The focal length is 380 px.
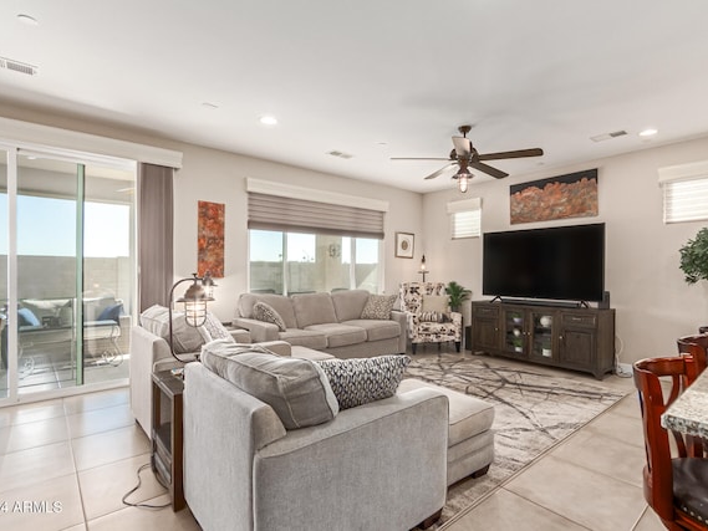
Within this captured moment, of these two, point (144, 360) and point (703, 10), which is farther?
point (144, 360)

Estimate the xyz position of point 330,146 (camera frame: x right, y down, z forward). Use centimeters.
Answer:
(-27, -139, 446)

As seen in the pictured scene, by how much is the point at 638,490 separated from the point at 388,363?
1.67 metres

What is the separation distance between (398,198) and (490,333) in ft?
9.09

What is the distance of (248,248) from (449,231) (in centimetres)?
339

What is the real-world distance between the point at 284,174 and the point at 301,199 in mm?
409

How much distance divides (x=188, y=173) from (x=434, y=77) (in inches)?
119

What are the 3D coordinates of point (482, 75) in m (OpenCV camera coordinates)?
(0.94, -1.39, 2.75)

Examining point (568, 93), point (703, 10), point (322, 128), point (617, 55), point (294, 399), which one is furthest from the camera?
point (322, 128)

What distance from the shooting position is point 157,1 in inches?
82.9

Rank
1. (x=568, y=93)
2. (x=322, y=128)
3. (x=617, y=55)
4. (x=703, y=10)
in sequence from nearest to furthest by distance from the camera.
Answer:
1. (x=703, y=10)
2. (x=617, y=55)
3. (x=568, y=93)
4. (x=322, y=128)

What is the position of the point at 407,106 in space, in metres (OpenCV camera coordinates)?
(0.47, -1.40, 3.32)

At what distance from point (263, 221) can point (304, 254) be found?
828 millimetres

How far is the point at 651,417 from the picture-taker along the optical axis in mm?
1023

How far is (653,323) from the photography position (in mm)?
4235

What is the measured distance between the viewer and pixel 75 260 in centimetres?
396

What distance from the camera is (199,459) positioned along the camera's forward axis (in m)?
1.71

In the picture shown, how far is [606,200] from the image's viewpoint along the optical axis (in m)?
4.64

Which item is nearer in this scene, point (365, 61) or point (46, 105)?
point (365, 61)

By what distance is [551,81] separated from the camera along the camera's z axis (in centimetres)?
280

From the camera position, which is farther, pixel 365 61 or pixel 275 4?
pixel 365 61

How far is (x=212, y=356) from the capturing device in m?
1.80

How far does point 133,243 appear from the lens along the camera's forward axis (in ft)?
13.9
